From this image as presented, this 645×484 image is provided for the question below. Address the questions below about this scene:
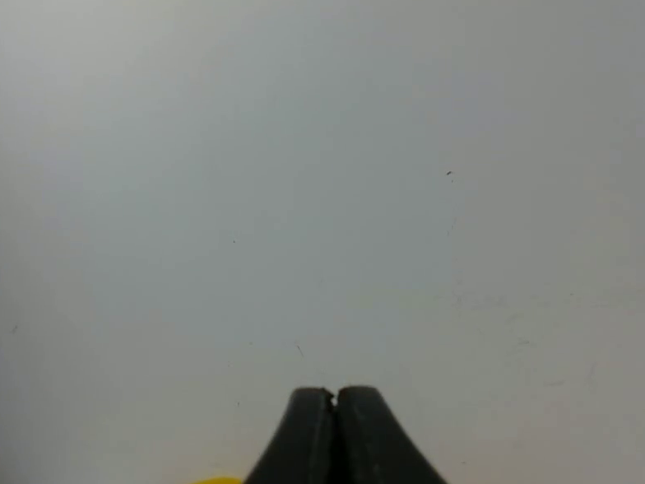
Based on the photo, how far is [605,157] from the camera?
37.7 centimetres

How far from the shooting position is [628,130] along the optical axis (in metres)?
0.371

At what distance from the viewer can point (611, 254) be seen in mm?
384

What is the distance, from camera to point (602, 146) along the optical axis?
0.376m

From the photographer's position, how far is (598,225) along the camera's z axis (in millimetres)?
384

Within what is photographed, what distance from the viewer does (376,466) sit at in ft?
0.292
